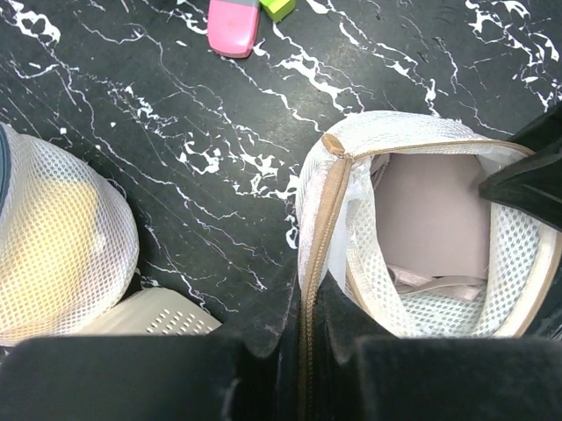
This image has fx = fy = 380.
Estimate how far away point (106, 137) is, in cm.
36.6
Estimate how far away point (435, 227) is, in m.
0.271
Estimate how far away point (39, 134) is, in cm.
36.4
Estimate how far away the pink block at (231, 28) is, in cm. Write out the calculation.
Real size ~ 4.3 cm
Edges: (207, 28), (255, 29)
Size in pixels = sqrt((255 - 207)**2 + (29 - 28)**2) = 48 px
Depth = focal length * real size / size in pixels = 380 * 4.3 / 48 = 34.0 cm
